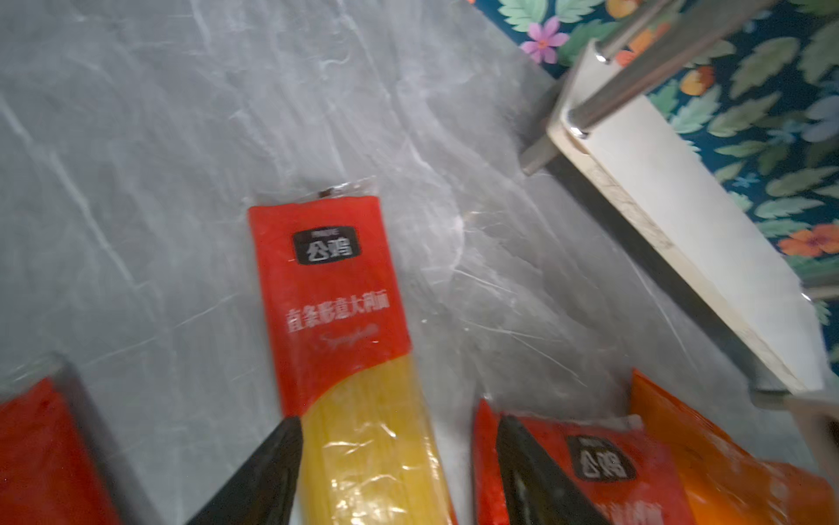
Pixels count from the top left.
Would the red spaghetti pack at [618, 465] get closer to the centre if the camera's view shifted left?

no

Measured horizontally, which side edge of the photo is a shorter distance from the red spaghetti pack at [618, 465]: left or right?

right

